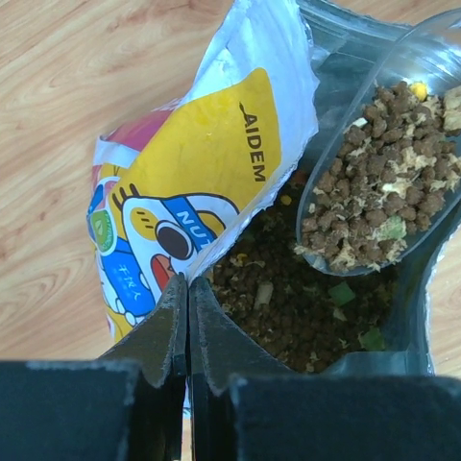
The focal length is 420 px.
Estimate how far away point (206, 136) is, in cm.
15.9
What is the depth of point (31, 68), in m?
0.44
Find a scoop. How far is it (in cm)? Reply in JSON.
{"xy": [432, 61], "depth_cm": 16.4}
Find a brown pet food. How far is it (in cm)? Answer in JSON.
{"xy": [399, 165], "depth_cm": 17.0}
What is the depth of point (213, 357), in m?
0.08
